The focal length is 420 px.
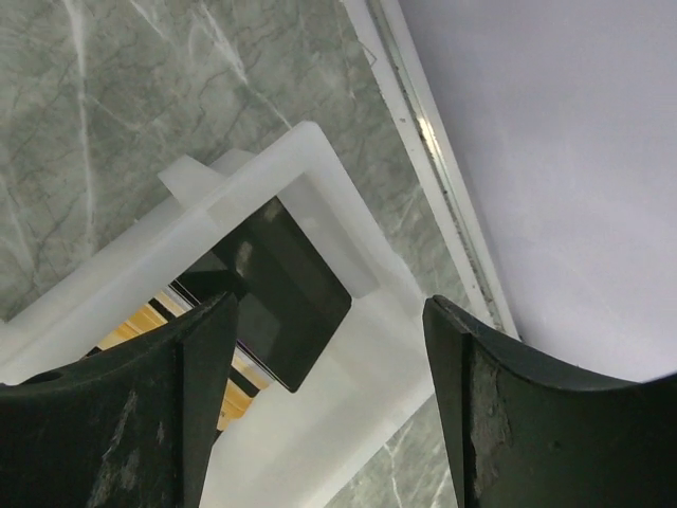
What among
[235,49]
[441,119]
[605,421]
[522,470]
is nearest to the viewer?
[605,421]

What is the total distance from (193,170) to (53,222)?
56 millimetres

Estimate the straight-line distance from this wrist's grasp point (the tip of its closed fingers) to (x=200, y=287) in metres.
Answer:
0.055

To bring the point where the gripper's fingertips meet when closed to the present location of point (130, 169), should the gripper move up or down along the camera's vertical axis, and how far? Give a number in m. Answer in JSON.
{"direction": "up", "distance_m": 0.049}

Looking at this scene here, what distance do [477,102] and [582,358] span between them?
0.238 m

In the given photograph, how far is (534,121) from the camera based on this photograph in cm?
22.4

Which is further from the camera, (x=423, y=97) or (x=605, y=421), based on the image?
(x=423, y=97)

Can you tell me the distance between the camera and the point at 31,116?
14.4 centimetres

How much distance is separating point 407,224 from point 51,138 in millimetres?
172

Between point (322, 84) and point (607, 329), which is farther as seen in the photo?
point (607, 329)

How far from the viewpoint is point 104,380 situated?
0.235 feet

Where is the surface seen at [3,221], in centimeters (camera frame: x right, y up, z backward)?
(-12.4, 1.1, -14.9)

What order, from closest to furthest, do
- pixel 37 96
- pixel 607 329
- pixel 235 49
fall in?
pixel 37 96, pixel 235 49, pixel 607 329

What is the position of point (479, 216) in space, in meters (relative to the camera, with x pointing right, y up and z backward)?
(0.099, 0.026, -0.307)

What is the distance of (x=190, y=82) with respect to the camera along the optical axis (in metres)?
0.165

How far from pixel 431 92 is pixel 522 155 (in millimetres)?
66

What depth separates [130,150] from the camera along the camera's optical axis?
16.2cm

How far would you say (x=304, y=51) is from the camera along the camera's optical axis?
7.23 inches

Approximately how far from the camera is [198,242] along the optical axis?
0.414 ft

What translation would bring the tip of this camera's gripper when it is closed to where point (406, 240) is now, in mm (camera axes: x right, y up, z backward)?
(39, 23, -96)

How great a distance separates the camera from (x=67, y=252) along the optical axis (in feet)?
0.530

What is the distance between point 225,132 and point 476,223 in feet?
0.605

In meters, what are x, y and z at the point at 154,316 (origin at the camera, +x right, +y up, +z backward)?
(-0.074, -0.025, -0.160)

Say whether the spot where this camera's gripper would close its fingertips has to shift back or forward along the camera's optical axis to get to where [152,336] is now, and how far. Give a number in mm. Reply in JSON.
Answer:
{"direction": "back", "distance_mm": 49}

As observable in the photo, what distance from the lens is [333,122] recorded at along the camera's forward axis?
0.201 meters

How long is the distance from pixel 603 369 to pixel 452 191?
20.5 cm

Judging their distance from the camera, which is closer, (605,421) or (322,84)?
(605,421)
